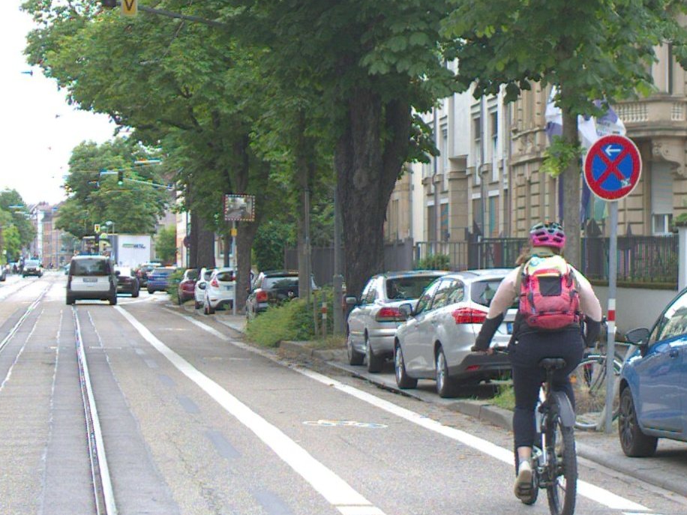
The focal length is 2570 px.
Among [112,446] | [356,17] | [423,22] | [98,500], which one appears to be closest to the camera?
[98,500]

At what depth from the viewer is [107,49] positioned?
76494 mm

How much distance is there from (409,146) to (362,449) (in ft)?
80.5

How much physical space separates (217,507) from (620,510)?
255cm

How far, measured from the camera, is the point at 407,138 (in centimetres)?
4493

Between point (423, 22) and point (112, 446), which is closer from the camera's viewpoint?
point (112, 446)

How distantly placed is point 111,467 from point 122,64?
55.0 m

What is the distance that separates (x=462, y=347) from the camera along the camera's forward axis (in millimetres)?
30169

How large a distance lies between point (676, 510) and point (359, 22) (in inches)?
1039

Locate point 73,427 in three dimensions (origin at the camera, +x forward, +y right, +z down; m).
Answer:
(22.71, -2.39, 1.50)

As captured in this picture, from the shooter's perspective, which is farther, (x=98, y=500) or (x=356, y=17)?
(x=356, y=17)

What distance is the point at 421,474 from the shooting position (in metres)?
18.4

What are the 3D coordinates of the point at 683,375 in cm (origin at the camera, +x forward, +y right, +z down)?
(1907, 250, 87)

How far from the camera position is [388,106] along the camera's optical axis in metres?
44.0

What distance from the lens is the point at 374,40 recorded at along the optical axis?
140 feet

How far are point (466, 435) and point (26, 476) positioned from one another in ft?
20.4

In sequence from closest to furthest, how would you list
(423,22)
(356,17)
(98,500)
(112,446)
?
(98,500) < (112,446) < (423,22) < (356,17)

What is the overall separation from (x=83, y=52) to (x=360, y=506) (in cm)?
6243

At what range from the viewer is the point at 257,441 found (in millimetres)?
20939

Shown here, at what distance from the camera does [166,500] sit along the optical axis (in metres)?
16.1

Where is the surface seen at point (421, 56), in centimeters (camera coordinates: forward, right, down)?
(3896, 119, -301)

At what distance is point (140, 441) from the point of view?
20.9 metres

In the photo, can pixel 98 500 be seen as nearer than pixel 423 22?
Yes
